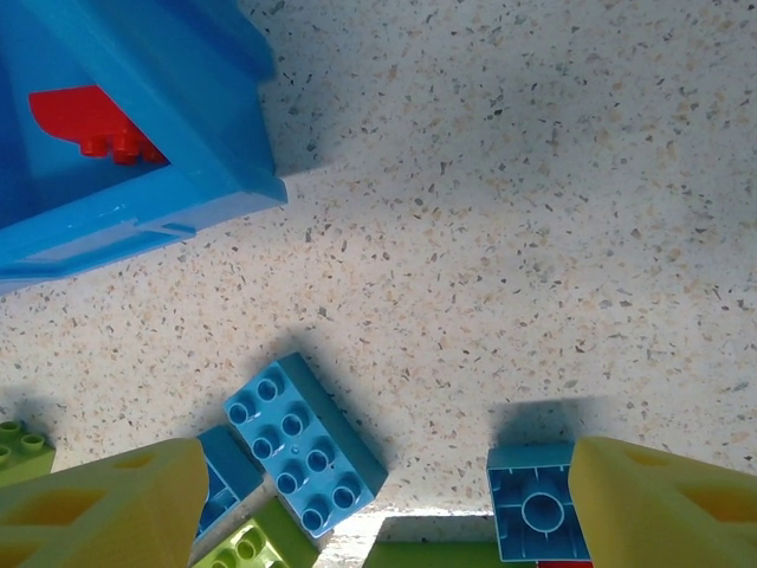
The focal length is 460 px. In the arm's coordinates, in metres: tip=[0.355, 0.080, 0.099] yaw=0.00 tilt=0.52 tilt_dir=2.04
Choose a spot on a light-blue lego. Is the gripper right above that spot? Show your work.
Light-blue lego: at (290, 423)
Going straight down, the gripper lands at: (444, 378)
Offset right in the picture ~ -0.055 m
Offset up in the picture ~ -0.016 m
Picture right, in the arm's axes = (cos(yaw), sin(yaw)) = (cos(0.00), sin(0.00)) = (1.000, 0.000)
Picture up, in the arm's axes = (-sin(yaw), cos(yaw)) = (0.000, 1.000)
Move = offset right * picture right + offset up * picture up = -0.055 * (1.000, 0.000) + (-0.016) * (0.000, 1.000) = (-0.055, -0.016) m
Goal = tip + move = (0.355, 0.080) + (-0.055, -0.016) = (0.300, 0.064) m
Distance to move = sqrt((-0.055)**2 + (-0.016)**2) = 0.057 m
Lined up (within 0.02 m)? 0.057 >= 0.02, so no
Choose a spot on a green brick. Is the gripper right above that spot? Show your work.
Green brick: at (269, 541)
Going straight down, the gripper lands at: (444, 378)
Offset right in the picture ~ -0.067 m
Offset up in the picture ~ -0.065 m
Picture right, in the arm's axes = (cos(yaw), sin(yaw)) = (cos(0.00), sin(0.00)) = (1.000, 0.000)
Picture up, in the arm's axes = (-sin(yaw), cos(yaw)) = (0.000, 1.000)
Move = offset right * picture right + offset up * picture up = -0.067 * (1.000, 0.000) + (-0.065) * (0.000, 1.000) = (-0.067, -0.065) m
Goal = tip + move = (0.355, 0.080) + (-0.067, -0.065) = (0.288, 0.015) m
Distance to move = sqrt((-0.067)**2 + (-0.065)**2) = 0.093 m
Lined up (within 0.02 m)? 0.093 >= 0.02, so no
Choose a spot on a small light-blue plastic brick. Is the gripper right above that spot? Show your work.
Small light-blue plastic brick: at (234, 478)
Going straight down, the gripper lands at: (444, 378)
Offset right in the picture ~ -0.082 m
Offset up in the picture ~ -0.041 m
Picture right, in the arm's axes = (cos(yaw), sin(yaw)) = (cos(0.00), sin(0.00)) = (1.000, 0.000)
Picture up, in the arm's axes = (-sin(yaw), cos(yaw)) = (0.000, 1.000)
Move = offset right * picture right + offset up * picture up = -0.082 * (1.000, 0.000) + (-0.041) * (0.000, 1.000) = (-0.082, -0.041) m
Goal = tip + move = (0.355, 0.080) + (-0.082, -0.041) = (0.273, 0.039) m
Distance to move = sqrt((-0.082)**2 + (-0.041)**2) = 0.092 m
Lined up (within 0.02 m)? 0.092 >= 0.02, so no
